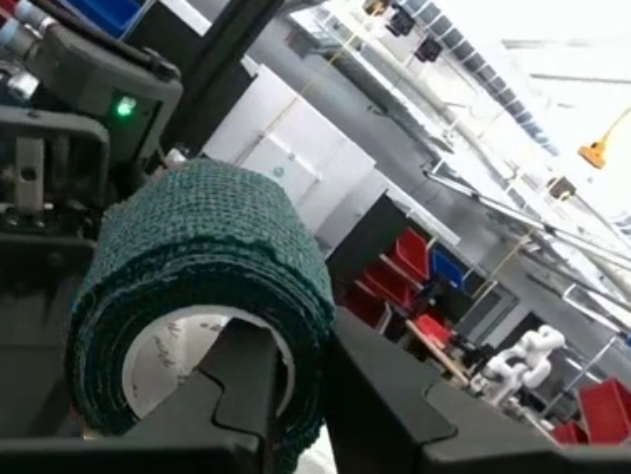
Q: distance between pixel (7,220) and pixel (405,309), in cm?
453.4

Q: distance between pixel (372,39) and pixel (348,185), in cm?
127.1

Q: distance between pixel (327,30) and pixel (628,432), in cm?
360.4

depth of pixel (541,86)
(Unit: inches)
167.9

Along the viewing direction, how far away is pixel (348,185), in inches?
198.0

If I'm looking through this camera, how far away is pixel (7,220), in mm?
197

